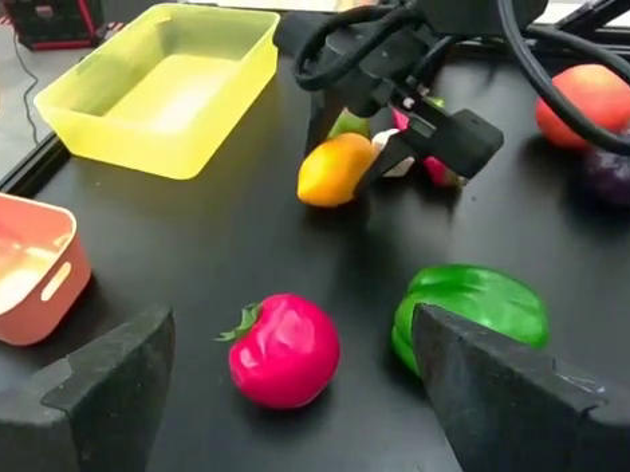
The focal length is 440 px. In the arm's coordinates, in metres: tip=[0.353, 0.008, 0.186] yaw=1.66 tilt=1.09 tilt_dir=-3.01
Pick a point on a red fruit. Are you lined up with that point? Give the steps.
Red fruit: pixel (286, 349)
Spot straight below the gripper: below the picture
Error right in the picture ~ -0.002 m
Error up in the picture ~ 0.062 m
Picture right, in the arm's axes = (cos(yaw), sin(yaw)) = (cos(1.66), sin(1.66)) = (-0.089, 0.996)
Picture up, in the arm's axes = (-sin(yaw), cos(yaw)) = (-0.996, -0.089)
Move = error right * picture right + error up * picture up = -0.002 * (-0.089, 0.996) + 0.062 * (-0.996, -0.089) = (-0.062, -0.008) m
Target = tip + move = (0.353, 0.008) + (-0.062, -0.008) = (0.291, 0.000) m
Distance to move = sqrt((-0.062)**2 + (-0.008)**2) = 0.063 m
Lined up (within 0.02 m)? 0.063 >= 0.02, so no
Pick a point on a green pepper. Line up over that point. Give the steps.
Green pepper: pixel (480, 294)
Spot straight below the gripper: below the picture
Error right in the picture ~ 0.110 m
Error up in the picture ~ 0.088 m
Picture right, in the arm's axes = (cos(yaw), sin(yaw)) = (cos(1.66), sin(1.66)) = (-0.089, 0.996)
Picture up, in the arm's axes = (-sin(yaw), cos(yaw)) = (-0.996, -0.089)
Move = error right * picture right + error up * picture up = 0.110 * (-0.089, 0.996) + 0.088 * (-0.996, -0.089) = (-0.097, 0.102) m
Target = tip + move = (0.353, 0.008) + (-0.097, 0.102) = (0.256, 0.110) m
Distance to move = sqrt((-0.097)**2 + 0.102**2) = 0.141 m
Lined up before moving (within 0.02 m)? 0.141 >= 0.02, so no
